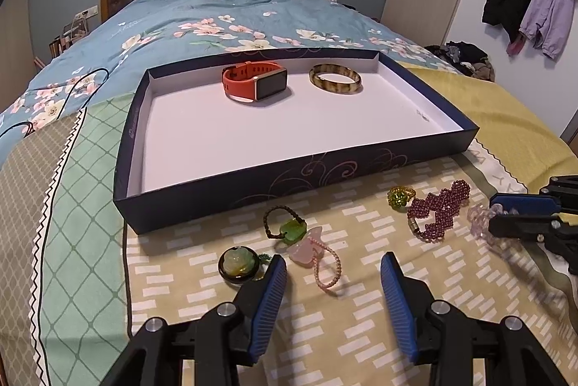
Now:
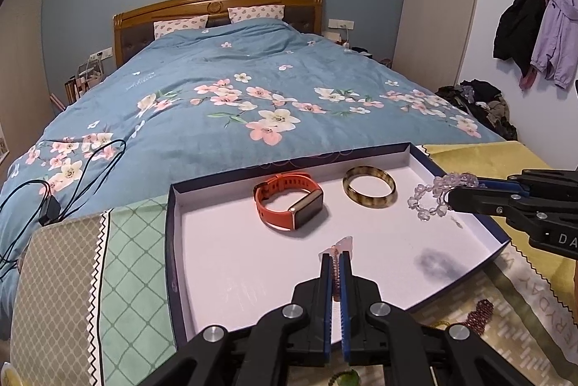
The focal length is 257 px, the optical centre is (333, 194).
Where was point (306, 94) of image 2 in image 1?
[288, 34]
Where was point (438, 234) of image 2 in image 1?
[402, 121]
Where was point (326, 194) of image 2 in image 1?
[292, 81]
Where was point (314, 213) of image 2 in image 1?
[277, 91]
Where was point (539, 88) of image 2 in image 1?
[527, 55]
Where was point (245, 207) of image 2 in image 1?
[214, 89]
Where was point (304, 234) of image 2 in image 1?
[265, 104]
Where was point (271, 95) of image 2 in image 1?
[253, 32]
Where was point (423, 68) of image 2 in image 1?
[410, 28]
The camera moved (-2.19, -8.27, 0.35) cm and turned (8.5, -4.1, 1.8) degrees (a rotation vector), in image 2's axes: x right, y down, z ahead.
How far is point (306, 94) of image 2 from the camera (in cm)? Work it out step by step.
In image 1: (288, 34)
Lens distortion: too large to triangulate
Estimated depth: about 77.2 cm
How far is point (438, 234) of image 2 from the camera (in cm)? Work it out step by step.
In image 1: (402, 121)
Lens distortion: too large to triangulate
Estimated depth: about 24.9 cm
